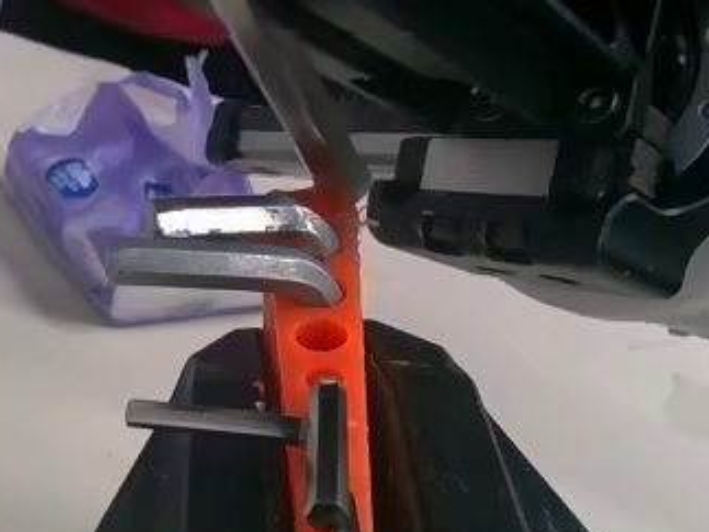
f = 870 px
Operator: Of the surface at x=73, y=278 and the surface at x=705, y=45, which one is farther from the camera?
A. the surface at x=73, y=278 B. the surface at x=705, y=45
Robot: A
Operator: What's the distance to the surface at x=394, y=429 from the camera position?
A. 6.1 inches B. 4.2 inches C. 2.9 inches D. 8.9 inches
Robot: C
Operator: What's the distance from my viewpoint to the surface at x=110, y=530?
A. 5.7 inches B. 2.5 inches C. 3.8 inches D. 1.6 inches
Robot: B
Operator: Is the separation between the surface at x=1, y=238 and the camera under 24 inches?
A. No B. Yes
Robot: B
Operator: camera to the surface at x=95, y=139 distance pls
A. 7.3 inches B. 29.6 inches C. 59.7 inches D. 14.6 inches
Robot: D
